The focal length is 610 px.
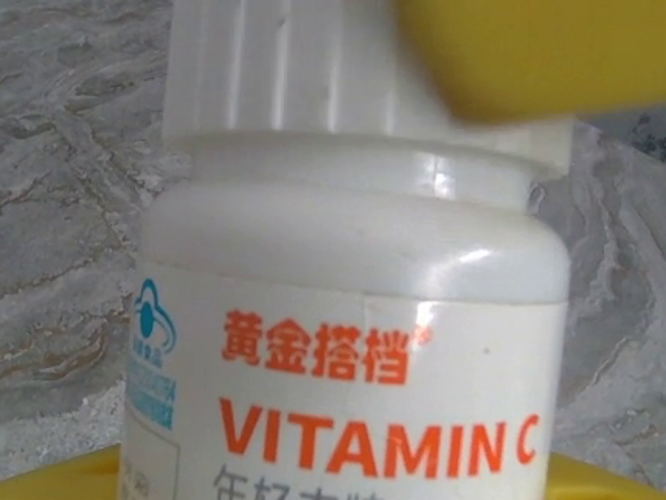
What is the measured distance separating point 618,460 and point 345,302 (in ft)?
1.167

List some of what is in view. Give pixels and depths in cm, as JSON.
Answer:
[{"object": "white bottle", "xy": [354, 381], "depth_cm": 4.7}]

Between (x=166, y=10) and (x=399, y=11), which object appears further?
(x=166, y=10)

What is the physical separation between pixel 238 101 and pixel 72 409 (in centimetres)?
25.7

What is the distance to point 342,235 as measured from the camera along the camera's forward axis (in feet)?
0.152

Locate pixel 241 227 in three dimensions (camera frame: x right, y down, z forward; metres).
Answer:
(-0.007, -0.002, 0.048)

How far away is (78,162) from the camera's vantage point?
0.353 m

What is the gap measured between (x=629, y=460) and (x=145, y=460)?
36.0 cm

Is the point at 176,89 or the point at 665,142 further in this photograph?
the point at 665,142

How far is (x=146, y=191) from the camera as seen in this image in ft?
1.168

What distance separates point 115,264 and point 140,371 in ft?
0.928

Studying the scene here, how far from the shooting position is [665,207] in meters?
0.521

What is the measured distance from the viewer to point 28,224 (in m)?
0.316

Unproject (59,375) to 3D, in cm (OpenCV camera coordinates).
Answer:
(-12.6, 5.8, 27.4)

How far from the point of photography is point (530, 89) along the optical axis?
0.042m

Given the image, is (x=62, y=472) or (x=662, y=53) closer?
(x=662, y=53)

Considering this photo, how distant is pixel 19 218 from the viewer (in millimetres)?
316

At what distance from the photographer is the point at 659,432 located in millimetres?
368
